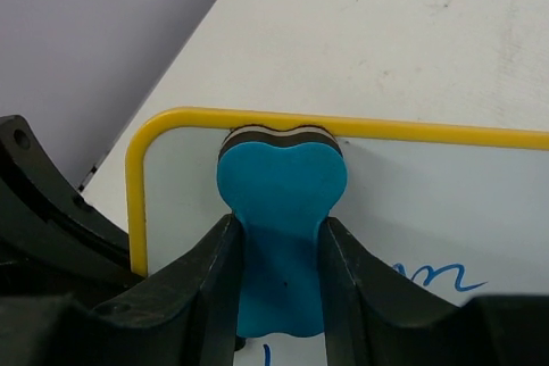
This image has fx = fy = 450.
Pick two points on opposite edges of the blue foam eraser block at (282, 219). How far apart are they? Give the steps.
Real size ≈ 6.7 cm
Edges: (282, 132), (282, 332)
Size in pixels = 332 − 132 = 200 px
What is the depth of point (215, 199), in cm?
16.3
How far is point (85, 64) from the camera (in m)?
0.57
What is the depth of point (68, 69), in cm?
55.9
